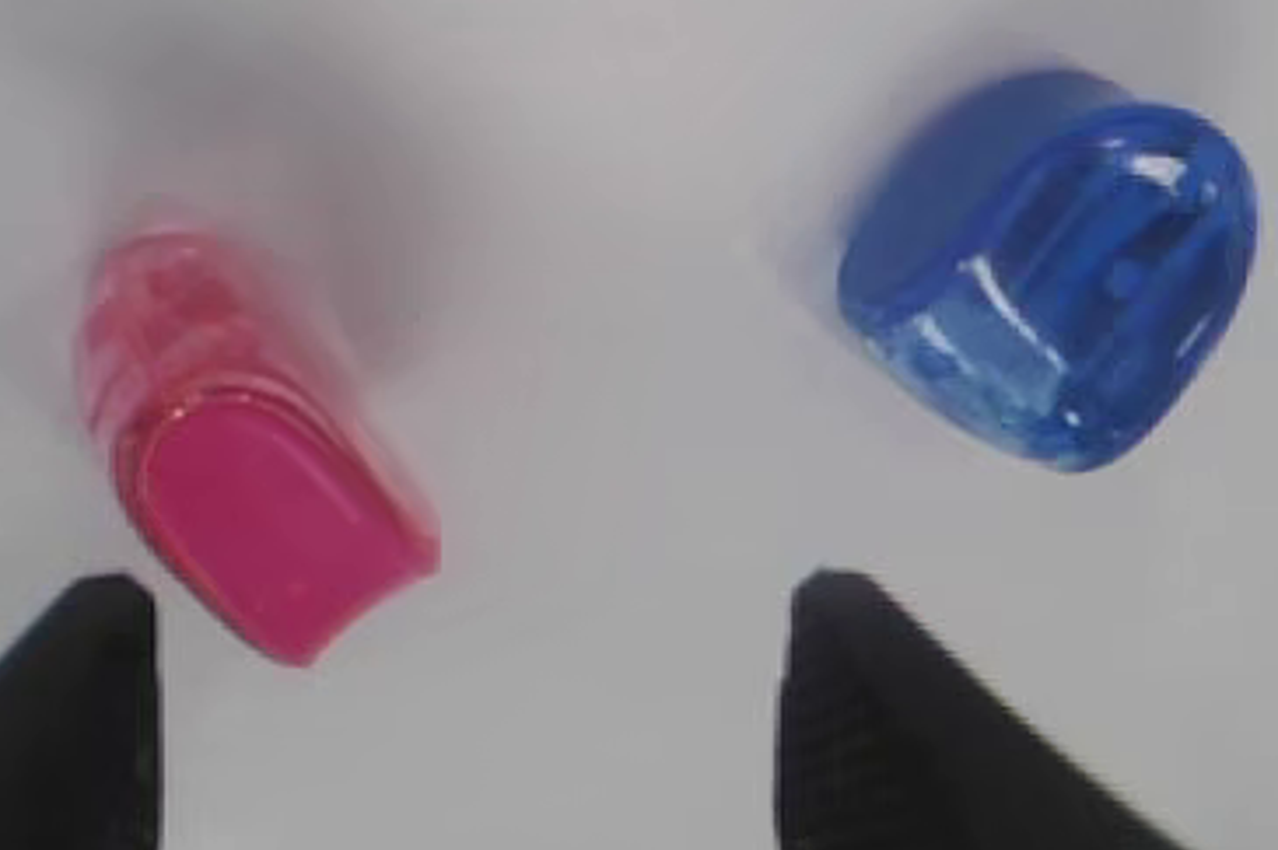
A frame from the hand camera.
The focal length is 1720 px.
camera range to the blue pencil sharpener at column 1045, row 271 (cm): 18
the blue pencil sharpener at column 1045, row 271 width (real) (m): 0.04
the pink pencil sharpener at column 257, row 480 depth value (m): 0.14
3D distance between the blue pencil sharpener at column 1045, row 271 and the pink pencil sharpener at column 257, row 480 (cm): 9
